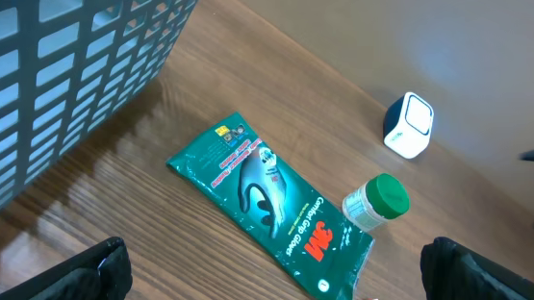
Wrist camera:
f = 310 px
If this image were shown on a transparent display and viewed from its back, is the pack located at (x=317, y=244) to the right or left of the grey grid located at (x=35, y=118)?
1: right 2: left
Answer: 2
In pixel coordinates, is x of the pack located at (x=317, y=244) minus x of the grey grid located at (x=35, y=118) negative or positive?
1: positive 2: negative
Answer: 1
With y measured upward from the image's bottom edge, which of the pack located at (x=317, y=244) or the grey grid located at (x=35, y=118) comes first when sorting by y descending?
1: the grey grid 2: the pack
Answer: 1
